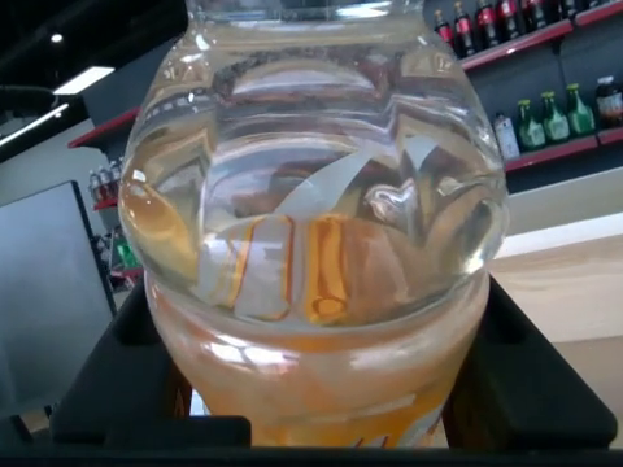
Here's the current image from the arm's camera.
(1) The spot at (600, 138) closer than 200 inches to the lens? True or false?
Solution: True
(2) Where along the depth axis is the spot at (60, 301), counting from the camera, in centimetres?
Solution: The depth is 54.6 centimetres.
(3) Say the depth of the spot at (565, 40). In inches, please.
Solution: The depth is 69.5 inches.
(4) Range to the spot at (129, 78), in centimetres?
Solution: The spot at (129, 78) sits about 215.1 centimetres away.
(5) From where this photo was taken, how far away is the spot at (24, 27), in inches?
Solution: 130.5 inches.
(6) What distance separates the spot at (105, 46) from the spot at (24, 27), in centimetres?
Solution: My estimate is 103.3 centimetres.
